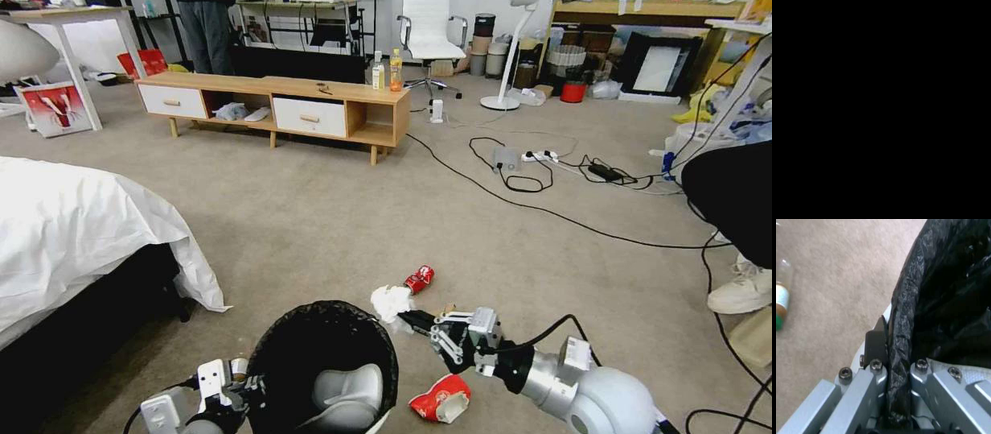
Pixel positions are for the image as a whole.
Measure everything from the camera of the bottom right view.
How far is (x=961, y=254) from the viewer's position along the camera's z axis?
0.545 ft

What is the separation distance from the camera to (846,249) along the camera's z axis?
65.3 centimetres

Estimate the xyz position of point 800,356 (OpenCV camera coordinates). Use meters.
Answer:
(-0.225, 0.061, 0.408)

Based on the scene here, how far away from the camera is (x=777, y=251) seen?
503 millimetres

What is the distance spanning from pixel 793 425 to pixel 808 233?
0.67 m

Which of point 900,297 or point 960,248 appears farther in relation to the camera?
point 960,248

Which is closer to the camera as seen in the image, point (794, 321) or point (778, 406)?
point (778, 406)

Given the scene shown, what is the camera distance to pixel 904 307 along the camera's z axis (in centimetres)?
10.6

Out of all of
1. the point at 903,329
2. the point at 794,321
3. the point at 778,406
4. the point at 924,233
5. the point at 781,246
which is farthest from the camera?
the point at 781,246

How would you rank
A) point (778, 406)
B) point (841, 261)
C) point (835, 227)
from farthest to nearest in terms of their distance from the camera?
point (835, 227)
point (841, 261)
point (778, 406)

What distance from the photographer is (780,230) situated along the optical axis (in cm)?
54.3

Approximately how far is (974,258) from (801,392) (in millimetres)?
408

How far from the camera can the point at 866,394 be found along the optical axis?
2.98 inches

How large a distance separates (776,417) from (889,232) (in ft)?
2.63

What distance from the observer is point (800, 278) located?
50.1 cm

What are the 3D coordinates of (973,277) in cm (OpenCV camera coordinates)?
(10.4, -4.2, 18.4)

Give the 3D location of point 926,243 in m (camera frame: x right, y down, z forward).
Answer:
(0.033, -0.047, 0.118)

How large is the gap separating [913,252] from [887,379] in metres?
0.07

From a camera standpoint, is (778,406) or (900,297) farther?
(778,406)

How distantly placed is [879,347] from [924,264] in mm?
56

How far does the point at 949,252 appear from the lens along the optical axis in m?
0.15

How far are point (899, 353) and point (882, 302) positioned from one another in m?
0.53

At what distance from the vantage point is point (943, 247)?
13.6cm
